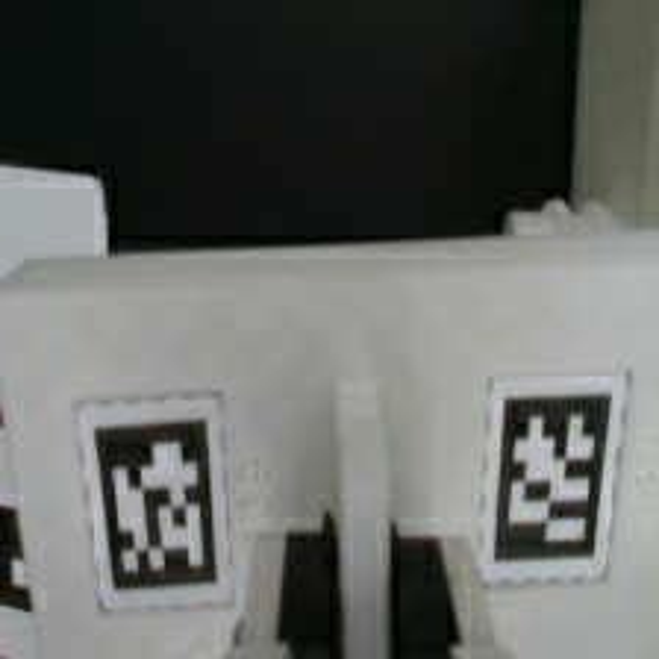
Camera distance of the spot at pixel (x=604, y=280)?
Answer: 10cm
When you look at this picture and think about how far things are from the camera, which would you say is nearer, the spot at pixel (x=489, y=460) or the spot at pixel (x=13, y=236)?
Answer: the spot at pixel (x=489, y=460)
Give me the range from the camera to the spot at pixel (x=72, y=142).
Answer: 17cm
